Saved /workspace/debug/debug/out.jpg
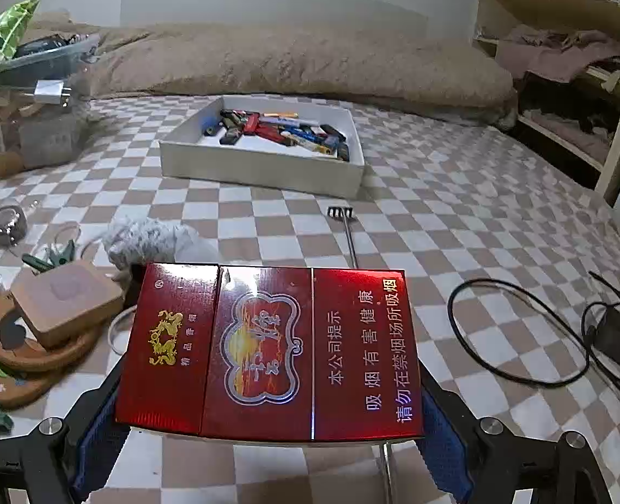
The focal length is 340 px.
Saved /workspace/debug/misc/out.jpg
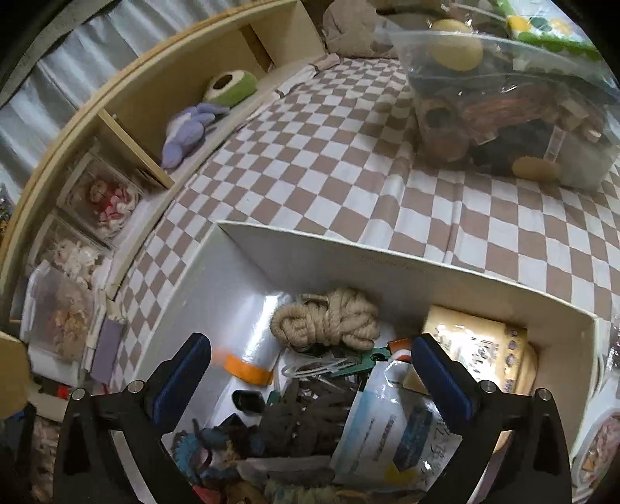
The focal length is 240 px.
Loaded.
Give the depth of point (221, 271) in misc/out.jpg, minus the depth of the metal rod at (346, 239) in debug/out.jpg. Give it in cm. -16.8 cm
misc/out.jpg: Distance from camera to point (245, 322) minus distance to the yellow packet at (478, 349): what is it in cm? 10.2 cm
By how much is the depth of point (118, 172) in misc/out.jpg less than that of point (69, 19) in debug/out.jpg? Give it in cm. 40.0 cm
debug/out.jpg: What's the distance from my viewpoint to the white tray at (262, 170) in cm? 41.1 cm
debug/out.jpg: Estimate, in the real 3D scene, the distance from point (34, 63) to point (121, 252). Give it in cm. 39.4 cm
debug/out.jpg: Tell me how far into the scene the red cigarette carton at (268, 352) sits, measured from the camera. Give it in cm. 9.0 cm
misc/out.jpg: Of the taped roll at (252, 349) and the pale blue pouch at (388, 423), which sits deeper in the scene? the taped roll
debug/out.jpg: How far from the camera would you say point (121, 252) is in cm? 22.6 cm
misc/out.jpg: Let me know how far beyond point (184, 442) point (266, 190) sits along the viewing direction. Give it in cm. 20.5 cm
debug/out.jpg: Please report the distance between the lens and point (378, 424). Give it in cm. 8.0 cm
